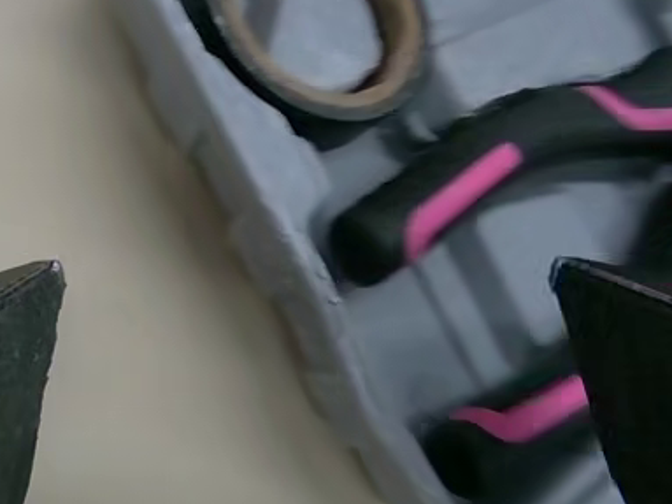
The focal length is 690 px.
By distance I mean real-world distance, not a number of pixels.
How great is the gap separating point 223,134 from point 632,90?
87 millimetres

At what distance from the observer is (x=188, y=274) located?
10.6cm

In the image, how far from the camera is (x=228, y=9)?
0.10m

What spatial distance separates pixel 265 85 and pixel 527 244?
0.06 meters

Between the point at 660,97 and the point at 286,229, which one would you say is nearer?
the point at 286,229

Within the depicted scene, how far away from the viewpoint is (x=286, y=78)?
0.11 metres

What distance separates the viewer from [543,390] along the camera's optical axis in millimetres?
119

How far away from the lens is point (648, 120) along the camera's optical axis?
0.14 metres

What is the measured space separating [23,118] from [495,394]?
0.09 m

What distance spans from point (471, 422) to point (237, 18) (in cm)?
7.4

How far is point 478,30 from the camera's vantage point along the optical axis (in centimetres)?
13.7

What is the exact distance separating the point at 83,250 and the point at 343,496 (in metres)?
0.06

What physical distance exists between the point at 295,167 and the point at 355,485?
0.05 metres

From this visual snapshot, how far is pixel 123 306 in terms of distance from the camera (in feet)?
0.33

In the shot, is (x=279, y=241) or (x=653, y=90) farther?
(x=653, y=90)

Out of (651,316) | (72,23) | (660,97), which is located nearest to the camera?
(651,316)

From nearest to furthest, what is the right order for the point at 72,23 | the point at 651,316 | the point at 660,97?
the point at 651,316 → the point at 72,23 → the point at 660,97

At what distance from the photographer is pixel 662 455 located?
0.07 metres

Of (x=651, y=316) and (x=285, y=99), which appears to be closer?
(x=651, y=316)

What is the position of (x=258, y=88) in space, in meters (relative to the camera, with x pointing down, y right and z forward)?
(-0.025, -0.012, 0.106)

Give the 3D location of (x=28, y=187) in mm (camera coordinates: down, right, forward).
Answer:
(-10, -45, 99)

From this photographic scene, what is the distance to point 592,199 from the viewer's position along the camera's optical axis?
143 millimetres

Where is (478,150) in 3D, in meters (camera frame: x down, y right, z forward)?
(-0.017, 0.024, 0.119)
